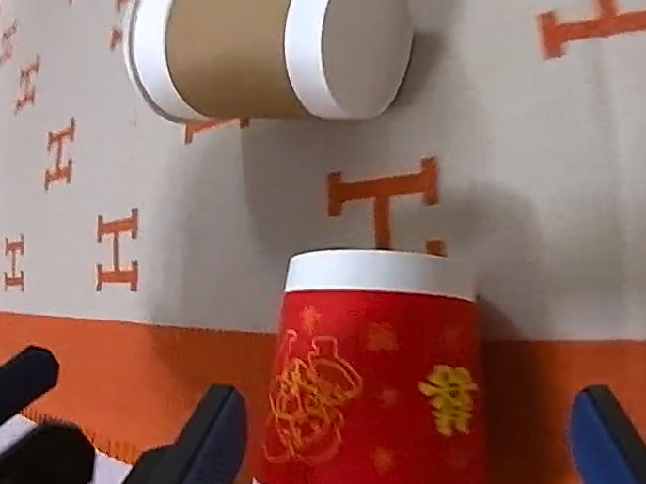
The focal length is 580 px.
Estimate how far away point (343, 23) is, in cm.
15.5
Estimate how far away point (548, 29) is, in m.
0.168
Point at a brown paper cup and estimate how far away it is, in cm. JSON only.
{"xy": [230, 29], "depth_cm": 16.3}
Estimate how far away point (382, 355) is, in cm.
13.2
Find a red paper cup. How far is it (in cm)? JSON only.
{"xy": [367, 458], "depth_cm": 12.5}
